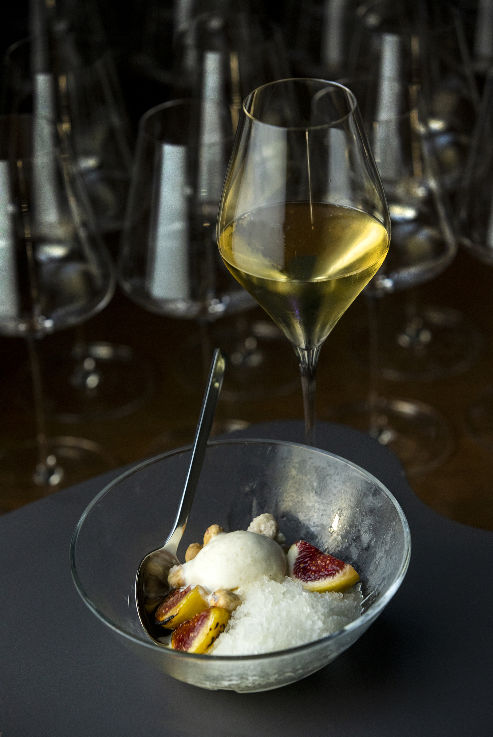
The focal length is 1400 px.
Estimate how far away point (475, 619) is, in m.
0.657
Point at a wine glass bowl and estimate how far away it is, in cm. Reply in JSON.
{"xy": [303, 212], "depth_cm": 68.0}
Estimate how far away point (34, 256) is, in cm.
99.1
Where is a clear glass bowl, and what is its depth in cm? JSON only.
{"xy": [232, 504], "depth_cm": 69.9}
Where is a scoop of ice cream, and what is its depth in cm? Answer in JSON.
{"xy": [234, 562], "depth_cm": 64.8}
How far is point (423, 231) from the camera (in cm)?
103.0
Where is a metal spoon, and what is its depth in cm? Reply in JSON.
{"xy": [168, 551], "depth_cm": 68.3}
